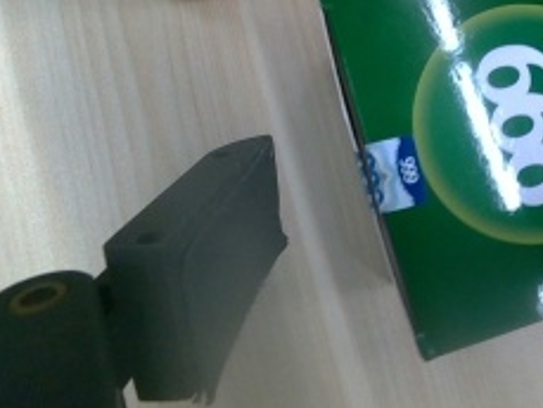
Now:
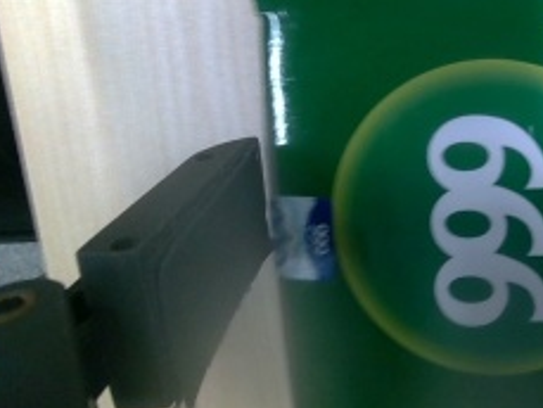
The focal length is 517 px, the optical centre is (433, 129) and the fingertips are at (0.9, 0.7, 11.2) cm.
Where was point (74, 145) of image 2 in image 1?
[9, 210]
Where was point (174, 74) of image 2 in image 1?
[129, 119]
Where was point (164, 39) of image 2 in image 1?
[117, 87]
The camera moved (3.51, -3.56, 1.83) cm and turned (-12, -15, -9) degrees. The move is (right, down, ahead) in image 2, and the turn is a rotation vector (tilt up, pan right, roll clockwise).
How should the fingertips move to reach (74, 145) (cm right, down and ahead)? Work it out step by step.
Match in image 1: (9, 210)
Lens distortion: small
Without the rotation = (9, 210) rotated by (12, 15, 9) degrees = (200, 49)
Shift in x = 200 - 74 = 126 px
Pixels from centre = 200 - 433 = -233 px
Depth = (focal length * move right - pixels from centre * move ahead) / shift = (517 * 3.51 - (-233) * 1.83) / 126 = (1814.67 - (-426.39)) / 126 = 2241.06 / 126 = 17.8 cm
Right of the camera = (x - centre x) * depth / focal length = (74 - 433) * 17.8 / 517 = -12.4 cm
Down from the camera = (y - centre y) * depth / focal length = (145 - 129) * 17.8 / 517 = 0.6 cm
From the fingertips = (right, down, depth) - fingertips = (-12.4, 0.6, 17.8) - (0.9, 0.7, 11.2) = (-13.3, -0.1, 6.6) cm
Would closing now pinch that exact spot? no
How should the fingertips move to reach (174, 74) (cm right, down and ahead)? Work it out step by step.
Match in image 1: (129, 119)
Lens distortion: small
Without the rotation = (129, 119) rotated by (12, 15, 9) degrees = (296, -19)
Shift in x = 296 - 174 = 122 px
Pixels from centre = 296 - 433 = -137 px
Depth = (focal length * move right - pixels from centre * move ahead) / shift = (517 * 3.51 - (-137) * 1.83) / 122 = (1814.67 - (-250.71)) / 122 = 2065.38 / 122 = 16.9 cm
Right of the camera = (x - centre x) * depth / focal length = (174 - 433) * 16.9 / 517 = -8.5 cm
Down from the camera = (y - centre y) * depth / focal length = (74 - 129) * 16.9 / 517 = -1.8 cm
From the fingertips = (right, down, depth) - fingertips = (-8.5, -1.8, 16.9) - (0.9, 0.7, 11.2) = (-9.4, -2.5, 5.7) cm
Would closing now pinch that exact spot? no
